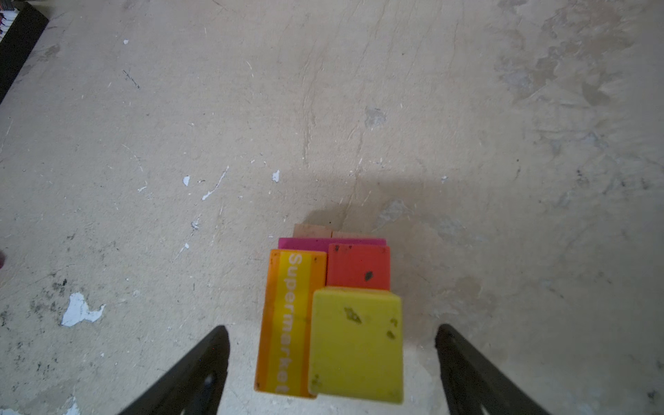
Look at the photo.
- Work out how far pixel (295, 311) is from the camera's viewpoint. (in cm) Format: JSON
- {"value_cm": 10.9}
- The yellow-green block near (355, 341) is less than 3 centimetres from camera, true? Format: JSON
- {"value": false}
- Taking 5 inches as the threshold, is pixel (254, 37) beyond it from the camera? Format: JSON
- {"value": true}
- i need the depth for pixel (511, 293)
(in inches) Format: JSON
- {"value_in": 5.5}
